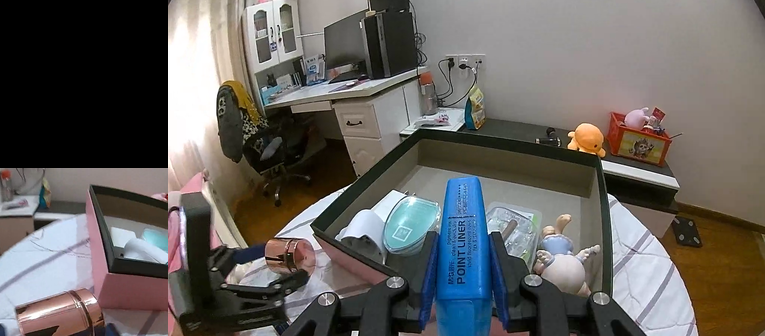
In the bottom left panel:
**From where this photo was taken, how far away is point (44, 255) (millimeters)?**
190 mm

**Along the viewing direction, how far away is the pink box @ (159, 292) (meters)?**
0.131 m

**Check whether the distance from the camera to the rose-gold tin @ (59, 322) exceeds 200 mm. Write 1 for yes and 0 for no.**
0

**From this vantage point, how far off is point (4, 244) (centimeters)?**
106.5 cm

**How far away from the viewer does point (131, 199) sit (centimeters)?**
31.2 cm

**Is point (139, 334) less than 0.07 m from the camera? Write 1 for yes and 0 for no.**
0

